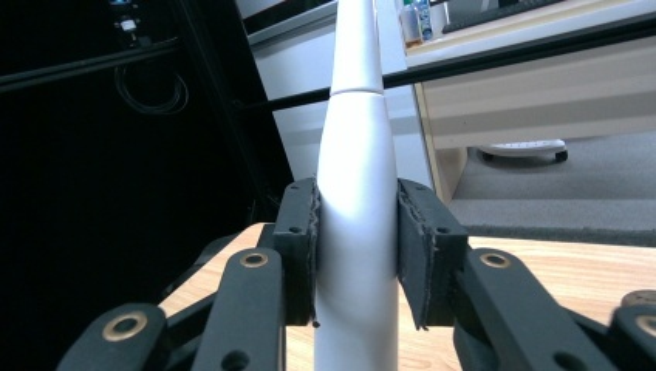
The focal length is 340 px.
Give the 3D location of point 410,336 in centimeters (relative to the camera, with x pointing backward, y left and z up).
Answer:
(-31.4, -7.9, -14.1)

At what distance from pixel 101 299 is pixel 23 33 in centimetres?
71.0

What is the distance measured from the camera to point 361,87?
9.9cm

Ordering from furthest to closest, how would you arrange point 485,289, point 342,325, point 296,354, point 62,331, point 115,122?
point 115,122 > point 62,331 > point 296,354 > point 342,325 > point 485,289

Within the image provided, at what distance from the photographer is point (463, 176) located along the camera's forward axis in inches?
66.70

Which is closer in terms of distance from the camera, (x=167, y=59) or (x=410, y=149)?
(x=167, y=59)

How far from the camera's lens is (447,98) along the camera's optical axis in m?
1.212

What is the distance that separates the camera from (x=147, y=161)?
106.0cm

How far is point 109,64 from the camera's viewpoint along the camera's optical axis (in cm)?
96.2

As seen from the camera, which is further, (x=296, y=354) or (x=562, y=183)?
(x=562, y=183)

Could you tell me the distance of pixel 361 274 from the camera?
93 mm

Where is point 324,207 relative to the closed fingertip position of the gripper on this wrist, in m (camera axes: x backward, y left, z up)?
(0.016, 0.010, 0.002)

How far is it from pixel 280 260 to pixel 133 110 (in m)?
1.149

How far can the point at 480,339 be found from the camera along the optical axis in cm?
6.7

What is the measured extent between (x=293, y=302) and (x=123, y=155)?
1104mm

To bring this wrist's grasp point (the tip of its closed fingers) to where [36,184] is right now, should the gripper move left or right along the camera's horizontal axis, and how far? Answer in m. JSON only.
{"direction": "left", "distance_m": 0.727}

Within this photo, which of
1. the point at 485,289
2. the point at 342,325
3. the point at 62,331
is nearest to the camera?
the point at 485,289

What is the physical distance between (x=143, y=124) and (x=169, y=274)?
49.8 cm

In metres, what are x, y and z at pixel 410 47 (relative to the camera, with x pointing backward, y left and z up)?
(-1.161, -0.292, 0.484)

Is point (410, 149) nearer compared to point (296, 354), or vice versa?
point (296, 354)

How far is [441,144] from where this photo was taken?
1.331m

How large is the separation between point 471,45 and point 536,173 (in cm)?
82.2

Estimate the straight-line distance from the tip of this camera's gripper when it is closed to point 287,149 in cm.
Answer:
153.9

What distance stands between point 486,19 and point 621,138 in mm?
1064

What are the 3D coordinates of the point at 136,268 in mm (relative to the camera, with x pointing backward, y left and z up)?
(-1028, 584, -252)

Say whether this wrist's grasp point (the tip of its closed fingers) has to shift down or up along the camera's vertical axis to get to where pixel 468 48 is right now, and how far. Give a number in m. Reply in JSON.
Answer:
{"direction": "up", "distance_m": 0.430}

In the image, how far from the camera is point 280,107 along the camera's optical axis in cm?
133.6
